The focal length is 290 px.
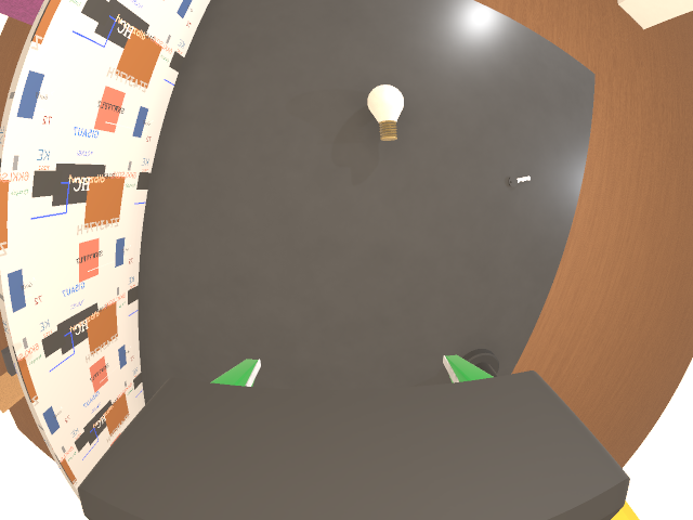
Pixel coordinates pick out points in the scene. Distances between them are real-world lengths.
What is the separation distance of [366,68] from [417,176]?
0.632 feet

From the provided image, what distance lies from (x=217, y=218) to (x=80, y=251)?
23.1cm

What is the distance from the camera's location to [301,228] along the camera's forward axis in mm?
454

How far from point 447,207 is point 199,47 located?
0.516 meters

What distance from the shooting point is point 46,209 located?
0.216 meters

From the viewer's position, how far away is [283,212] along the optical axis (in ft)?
1.472

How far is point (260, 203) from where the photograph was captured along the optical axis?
445 mm

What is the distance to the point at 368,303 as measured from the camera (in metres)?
0.484

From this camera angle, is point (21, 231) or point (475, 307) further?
point (475, 307)

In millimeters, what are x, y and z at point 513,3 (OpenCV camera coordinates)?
(964, -1476, 1038)

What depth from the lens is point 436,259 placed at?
0.468m

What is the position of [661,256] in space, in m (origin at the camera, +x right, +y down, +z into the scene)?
(2.520, -0.030, 1.385)

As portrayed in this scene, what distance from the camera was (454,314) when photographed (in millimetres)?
491

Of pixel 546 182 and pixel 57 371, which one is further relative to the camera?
pixel 546 182

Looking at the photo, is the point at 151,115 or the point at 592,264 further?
the point at 592,264

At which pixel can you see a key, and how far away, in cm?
(517,181), 43.4 cm

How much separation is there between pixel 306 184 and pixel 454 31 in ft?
1.236

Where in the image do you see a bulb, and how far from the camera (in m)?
(386, 109), 0.371 m

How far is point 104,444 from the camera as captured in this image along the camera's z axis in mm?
364
